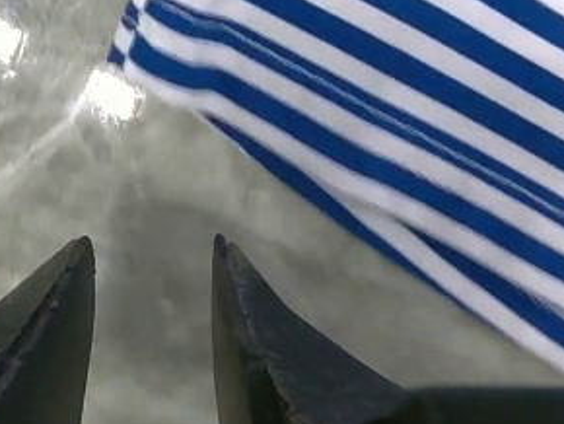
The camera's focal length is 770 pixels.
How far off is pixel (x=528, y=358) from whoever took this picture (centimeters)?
Around 17.4 cm.
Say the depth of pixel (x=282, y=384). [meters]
Maybe 0.083 m.
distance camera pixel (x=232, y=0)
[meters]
Looks like 0.146 m.
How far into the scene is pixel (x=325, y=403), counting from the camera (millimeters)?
That's 76 mm.
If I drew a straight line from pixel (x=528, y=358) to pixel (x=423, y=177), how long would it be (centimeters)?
Somewhere around 4.7 cm.
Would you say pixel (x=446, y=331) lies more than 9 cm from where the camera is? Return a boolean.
True
